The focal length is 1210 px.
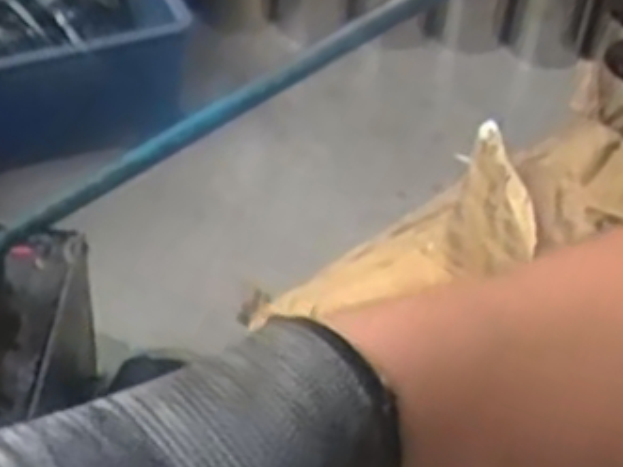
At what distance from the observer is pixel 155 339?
107.0cm

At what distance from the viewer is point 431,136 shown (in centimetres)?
131.4

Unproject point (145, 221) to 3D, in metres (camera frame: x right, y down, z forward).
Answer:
(-0.153, -0.011, 1.113)

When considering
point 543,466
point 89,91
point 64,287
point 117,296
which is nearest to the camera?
point 543,466

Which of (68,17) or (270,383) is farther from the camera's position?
(68,17)

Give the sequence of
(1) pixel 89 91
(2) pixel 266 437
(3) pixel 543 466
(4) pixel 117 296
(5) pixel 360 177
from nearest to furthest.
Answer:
(2) pixel 266 437
(3) pixel 543 466
(4) pixel 117 296
(1) pixel 89 91
(5) pixel 360 177

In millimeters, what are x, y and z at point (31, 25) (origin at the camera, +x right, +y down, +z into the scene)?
(-290, -215, 1228)

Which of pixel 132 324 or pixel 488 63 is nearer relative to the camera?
pixel 132 324

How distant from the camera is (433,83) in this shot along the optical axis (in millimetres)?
1398

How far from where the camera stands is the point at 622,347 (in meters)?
0.373

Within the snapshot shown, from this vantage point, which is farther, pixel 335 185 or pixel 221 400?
pixel 335 185

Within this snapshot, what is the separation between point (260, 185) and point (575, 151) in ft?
1.041

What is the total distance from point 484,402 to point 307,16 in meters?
1.057

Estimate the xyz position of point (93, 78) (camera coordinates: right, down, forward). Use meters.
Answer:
(-0.212, -0.151, 1.159)

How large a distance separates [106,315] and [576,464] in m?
0.716

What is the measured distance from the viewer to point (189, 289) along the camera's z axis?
108.2 cm

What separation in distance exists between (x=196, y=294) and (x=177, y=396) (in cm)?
75.9

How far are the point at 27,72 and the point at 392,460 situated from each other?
2.814ft

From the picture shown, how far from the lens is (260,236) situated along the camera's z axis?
3.957 feet

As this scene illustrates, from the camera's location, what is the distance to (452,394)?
14.51 inches

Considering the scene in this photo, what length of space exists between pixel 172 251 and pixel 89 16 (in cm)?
31.9

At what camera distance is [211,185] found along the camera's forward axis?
1207 millimetres

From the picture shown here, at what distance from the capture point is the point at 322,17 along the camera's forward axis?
54.50 inches
